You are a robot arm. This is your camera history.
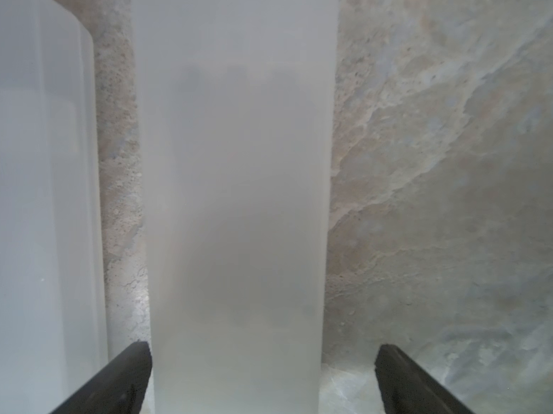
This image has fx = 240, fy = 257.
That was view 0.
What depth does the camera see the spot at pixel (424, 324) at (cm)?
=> About 11.9 centimetres from the camera.
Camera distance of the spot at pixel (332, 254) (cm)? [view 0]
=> It's about 11.5 centimetres away.
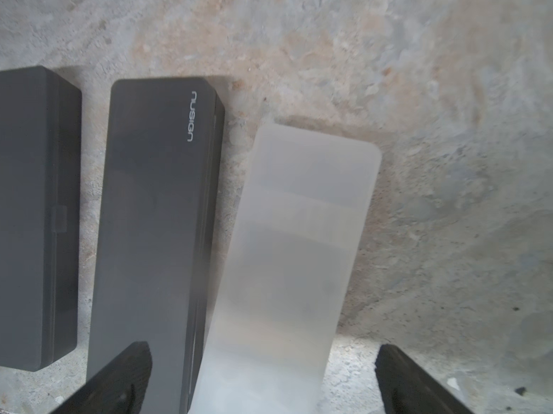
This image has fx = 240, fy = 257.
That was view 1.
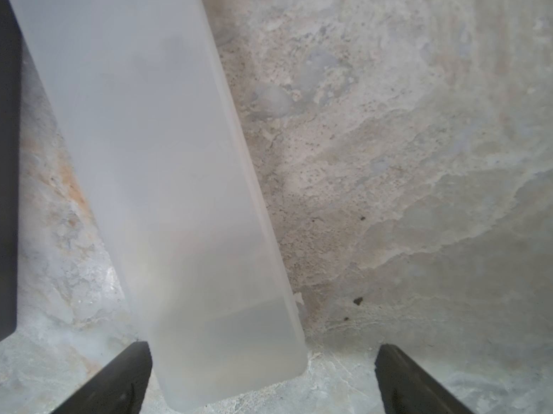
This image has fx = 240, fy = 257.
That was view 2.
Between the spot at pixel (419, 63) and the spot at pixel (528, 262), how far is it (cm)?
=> Roughly 11.2 centimetres.
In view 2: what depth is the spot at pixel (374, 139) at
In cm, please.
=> I'd estimate 12.3 centimetres.
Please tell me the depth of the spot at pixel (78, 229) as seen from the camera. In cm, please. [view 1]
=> I'd say 18.2 centimetres.
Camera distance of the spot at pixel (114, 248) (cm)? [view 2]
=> Around 11.6 centimetres.
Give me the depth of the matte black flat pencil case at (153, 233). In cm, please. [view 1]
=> It's roughly 14.5 centimetres from the lens.
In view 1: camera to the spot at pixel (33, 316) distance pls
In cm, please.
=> Approximately 15.8 centimetres.
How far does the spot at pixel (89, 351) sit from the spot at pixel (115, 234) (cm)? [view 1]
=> About 7.7 centimetres apart.
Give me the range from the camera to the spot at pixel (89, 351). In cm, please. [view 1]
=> Close to 15.0 centimetres.
